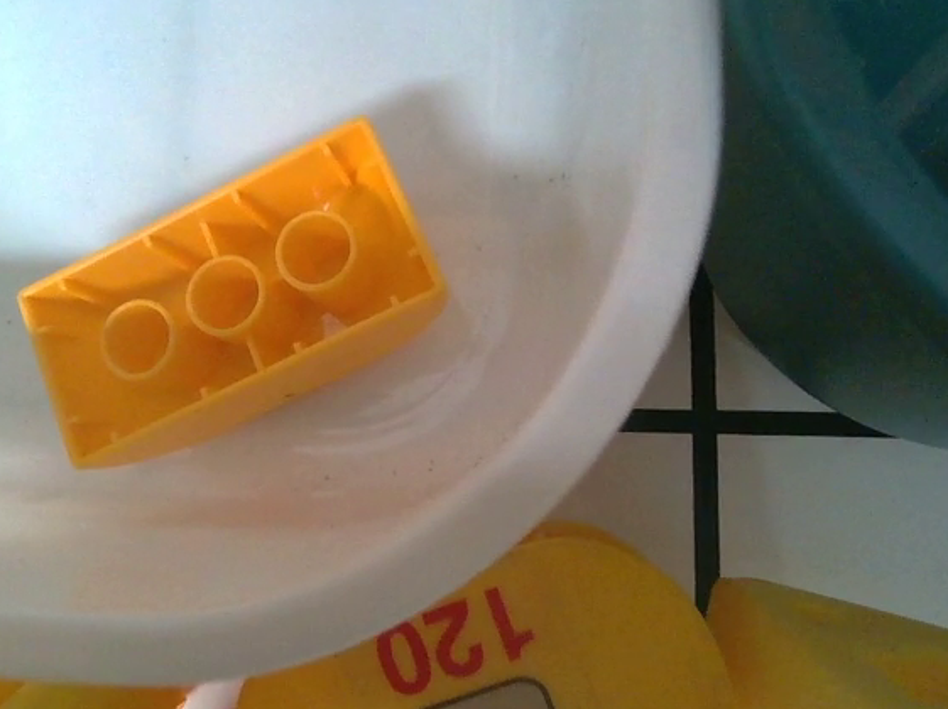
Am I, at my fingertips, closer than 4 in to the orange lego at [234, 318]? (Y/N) Y
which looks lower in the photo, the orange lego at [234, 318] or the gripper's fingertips the gripper's fingertips
